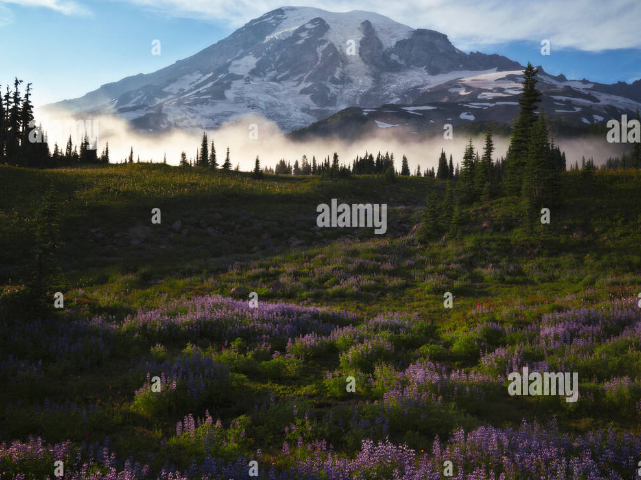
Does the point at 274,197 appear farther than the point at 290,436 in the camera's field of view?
Yes

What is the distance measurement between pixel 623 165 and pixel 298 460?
91.0 m

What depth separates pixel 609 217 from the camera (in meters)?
25.8

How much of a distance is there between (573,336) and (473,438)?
6.56 meters

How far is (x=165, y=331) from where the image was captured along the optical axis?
38.6 ft

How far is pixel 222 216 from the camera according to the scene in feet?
128

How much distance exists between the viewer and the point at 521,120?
37825mm

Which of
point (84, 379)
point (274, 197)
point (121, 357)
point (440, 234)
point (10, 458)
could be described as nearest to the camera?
point (10, 458)

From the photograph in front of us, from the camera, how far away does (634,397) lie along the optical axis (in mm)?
6888

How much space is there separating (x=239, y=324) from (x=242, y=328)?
12.0 inches

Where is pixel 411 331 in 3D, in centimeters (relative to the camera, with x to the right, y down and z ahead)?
(290, 293, 1216)

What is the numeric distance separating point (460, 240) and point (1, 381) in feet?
88.2

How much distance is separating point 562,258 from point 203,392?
2231cm

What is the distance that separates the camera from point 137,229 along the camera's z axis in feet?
106

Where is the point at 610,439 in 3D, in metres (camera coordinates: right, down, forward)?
(4.37, 3.01, 5.49)

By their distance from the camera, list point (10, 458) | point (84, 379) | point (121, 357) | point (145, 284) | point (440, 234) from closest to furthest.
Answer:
point (10, 458), point (84, 379), point (121, 357), point (145, 284), point (440, 234)

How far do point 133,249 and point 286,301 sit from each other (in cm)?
1556

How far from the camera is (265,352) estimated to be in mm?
10662

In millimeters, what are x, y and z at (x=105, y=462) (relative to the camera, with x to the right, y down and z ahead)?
(-2760, 2891, 5241)

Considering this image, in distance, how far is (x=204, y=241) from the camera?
32.2 meters

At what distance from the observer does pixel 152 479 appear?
5.05 meters

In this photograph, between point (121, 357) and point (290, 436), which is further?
point (121, 357)

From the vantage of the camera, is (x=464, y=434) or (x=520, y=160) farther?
(x=520, y=160)
